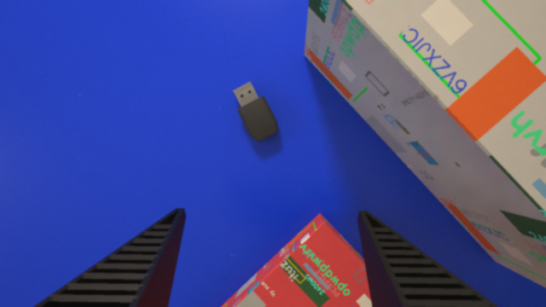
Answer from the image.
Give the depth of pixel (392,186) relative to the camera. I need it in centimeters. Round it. It's 20 cm away.
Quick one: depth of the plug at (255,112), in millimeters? Roughly 191 mm.
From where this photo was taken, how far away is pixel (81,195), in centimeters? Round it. The camera is 21 cm from pixel (81,195).
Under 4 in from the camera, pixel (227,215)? no
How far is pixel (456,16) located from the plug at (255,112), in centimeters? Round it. About 11 cm.
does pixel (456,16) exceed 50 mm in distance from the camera yes
